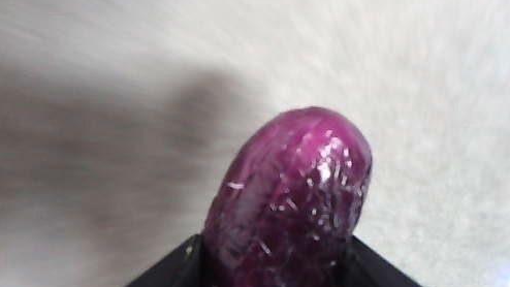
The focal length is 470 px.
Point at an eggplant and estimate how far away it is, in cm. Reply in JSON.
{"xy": [284, 226], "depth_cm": 10.5}
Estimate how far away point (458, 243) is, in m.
0.21
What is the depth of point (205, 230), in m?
0.12
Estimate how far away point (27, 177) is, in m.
0.20
